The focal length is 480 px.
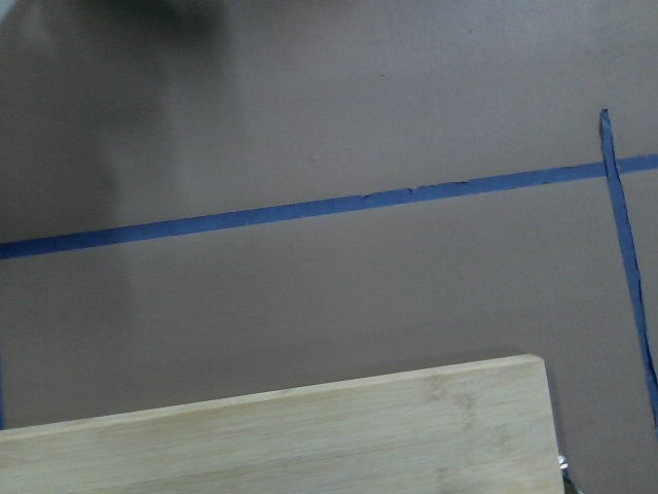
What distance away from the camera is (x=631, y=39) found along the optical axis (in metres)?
0.331

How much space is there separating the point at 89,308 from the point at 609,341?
0.328 m

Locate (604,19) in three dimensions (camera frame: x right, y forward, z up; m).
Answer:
(0.191, 0.331, 0.161)

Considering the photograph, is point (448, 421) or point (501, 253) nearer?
point (448, 421)

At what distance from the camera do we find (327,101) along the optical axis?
31.4 cm

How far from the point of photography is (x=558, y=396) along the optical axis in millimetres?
302

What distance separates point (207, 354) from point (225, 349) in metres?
0.012

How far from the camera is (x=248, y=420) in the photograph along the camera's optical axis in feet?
0.902

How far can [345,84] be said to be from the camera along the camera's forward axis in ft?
1.037

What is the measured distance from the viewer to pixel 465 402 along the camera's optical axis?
281 mm

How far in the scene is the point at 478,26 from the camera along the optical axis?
12.83 inches

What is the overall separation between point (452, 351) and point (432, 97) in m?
0.167

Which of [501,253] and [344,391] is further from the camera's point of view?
[501,253]

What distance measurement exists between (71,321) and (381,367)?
0.630ft

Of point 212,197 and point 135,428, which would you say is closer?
point 135,428

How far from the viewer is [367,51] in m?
0.320

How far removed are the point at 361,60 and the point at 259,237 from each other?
0.136 metres

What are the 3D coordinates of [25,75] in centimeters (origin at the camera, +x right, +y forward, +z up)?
(-19.5, 30.5, 11.2)

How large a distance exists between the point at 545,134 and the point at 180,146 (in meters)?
0.241

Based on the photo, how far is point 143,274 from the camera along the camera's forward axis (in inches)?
11.65

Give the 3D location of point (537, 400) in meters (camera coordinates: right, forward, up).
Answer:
(0.123, 0.283, -0.089)
